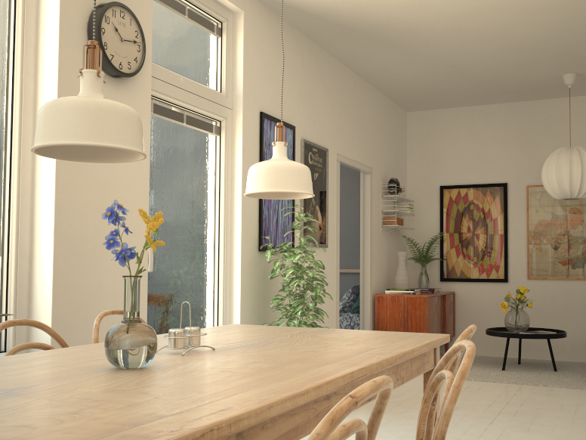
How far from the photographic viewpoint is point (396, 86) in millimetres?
7047

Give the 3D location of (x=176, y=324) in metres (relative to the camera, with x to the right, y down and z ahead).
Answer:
(-0.71, 0.63, 4.06)

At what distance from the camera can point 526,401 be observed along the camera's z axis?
494 centimetres

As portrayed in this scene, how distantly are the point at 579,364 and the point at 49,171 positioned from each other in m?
5.75

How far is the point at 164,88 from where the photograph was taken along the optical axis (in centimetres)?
396

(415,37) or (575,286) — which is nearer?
(415,37)

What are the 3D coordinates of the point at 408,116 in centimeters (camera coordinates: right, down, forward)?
(141, -126, 818)

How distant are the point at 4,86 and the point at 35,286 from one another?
912mm

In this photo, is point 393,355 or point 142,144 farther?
point 393,355

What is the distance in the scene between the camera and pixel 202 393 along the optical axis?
1230 mm

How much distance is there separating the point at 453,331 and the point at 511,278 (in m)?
0.89

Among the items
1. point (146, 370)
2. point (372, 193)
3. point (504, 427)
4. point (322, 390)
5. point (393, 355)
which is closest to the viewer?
point (322, 390)

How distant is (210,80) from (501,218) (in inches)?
172

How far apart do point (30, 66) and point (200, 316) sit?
6.10 ft

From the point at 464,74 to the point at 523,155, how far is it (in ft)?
4.97

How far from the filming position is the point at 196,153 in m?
4.31

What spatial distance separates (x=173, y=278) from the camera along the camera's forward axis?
4.05 meters

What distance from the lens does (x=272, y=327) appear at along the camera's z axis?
2584 millimetres

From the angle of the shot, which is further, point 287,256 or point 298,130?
point 298,130

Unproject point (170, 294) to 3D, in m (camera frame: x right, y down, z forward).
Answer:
(-0.73, 0.44, 4.01)

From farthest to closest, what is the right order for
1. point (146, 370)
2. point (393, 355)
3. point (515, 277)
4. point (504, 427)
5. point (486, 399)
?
point (515, 277), point (486, 399), point (504, 427), point (393, 355), point (146, 370)

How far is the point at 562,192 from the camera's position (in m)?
6.31

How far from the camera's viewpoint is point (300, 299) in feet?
14.5
